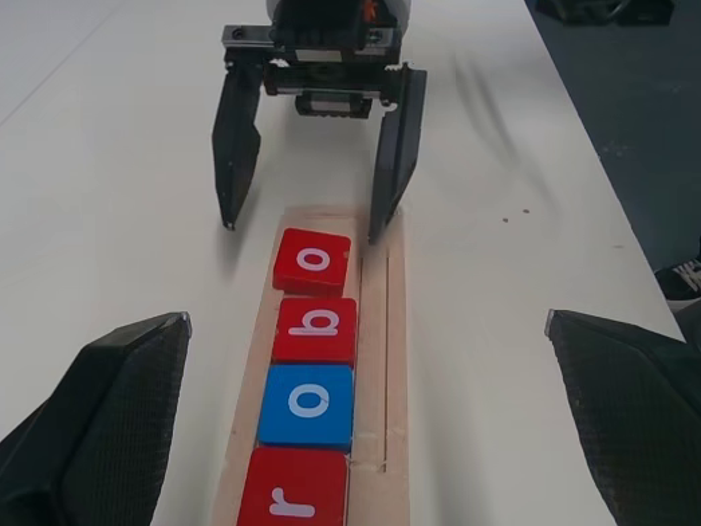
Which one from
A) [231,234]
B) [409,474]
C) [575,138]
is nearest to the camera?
[409,474]

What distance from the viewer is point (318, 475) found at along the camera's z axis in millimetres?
160

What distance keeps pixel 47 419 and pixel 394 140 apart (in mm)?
191

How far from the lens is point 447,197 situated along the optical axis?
27.3 centimetres

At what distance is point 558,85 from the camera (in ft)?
1.157

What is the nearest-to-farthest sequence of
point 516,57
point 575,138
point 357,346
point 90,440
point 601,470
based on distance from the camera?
point 90,440 → point 601,470 → point 357,346 → point 575,138 → point 516,57

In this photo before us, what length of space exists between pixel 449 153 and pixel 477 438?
17.4 centimetres

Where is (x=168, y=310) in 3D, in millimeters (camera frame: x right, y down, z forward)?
(-80, 21, 227)

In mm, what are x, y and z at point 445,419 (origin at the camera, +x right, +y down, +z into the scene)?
(33, 55, 184)

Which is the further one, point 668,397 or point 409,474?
point 409,474

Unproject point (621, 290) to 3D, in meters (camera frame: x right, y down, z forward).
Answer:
(0.113, 0.012, 0.224)

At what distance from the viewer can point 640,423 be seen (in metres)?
0.076

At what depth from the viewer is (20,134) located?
1.151 feet

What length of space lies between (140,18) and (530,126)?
39.5 centimetres

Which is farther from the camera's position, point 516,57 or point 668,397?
point 516,57

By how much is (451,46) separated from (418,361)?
0.952 feet

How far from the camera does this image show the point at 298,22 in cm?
21.3

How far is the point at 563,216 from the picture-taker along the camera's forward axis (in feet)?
0.848

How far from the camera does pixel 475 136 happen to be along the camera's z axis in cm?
31.4

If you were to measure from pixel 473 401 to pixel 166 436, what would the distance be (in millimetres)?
127

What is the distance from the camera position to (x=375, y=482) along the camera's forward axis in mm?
163

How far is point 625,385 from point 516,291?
0.147 metres
